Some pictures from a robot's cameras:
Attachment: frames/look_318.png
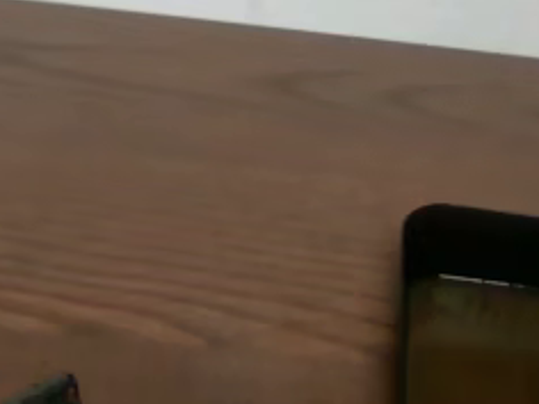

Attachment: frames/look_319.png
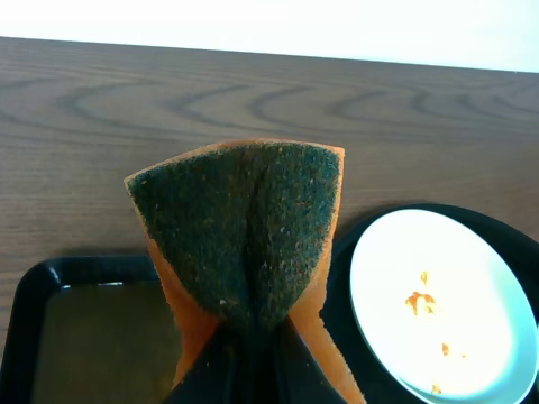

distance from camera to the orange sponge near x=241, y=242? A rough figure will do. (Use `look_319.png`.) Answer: The range from the camera to the orange sponge near x=241, y=242 is 3 inches.
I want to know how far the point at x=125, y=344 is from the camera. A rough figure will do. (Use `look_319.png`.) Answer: Seen from the camera, the point at x=125, y=344 lies at a depth of 10 inches.
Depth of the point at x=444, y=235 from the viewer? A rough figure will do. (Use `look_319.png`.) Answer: The point at x=444, y=235 is at a depth of 15 inches.
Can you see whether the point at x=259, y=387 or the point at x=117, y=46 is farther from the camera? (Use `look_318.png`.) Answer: Between the point at x=259, y=387 and the point at x=117, y=46, the greater distance from the camera belongs to the point at x=117, y=46.
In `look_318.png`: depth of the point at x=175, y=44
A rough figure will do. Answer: Looking through the camera, the point at x=175, y=44 is about 22 inches away.
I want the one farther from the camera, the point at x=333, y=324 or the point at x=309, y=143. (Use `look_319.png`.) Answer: Ranking the point at x=333, y=324 and the point at x=309, y=143 by depth, the farther comes out as the point at x=309, y=143.
